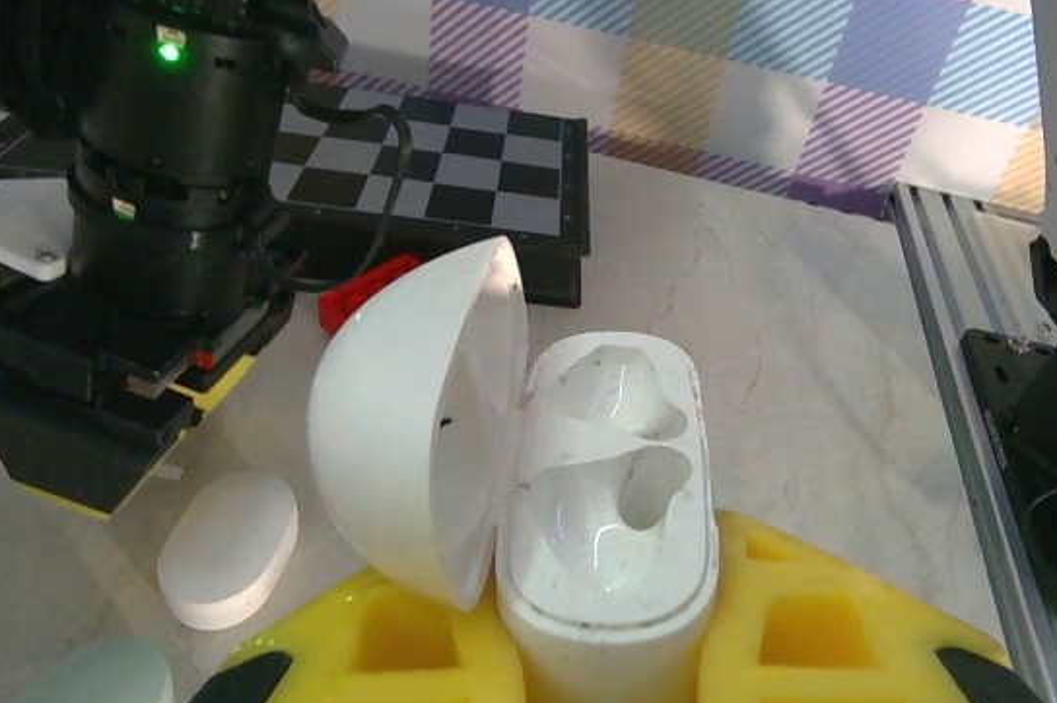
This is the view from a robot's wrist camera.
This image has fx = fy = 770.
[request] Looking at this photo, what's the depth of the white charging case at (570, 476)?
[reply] 7.4 cm, roughly.
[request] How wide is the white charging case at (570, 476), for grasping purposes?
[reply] roughly 4.1 cm
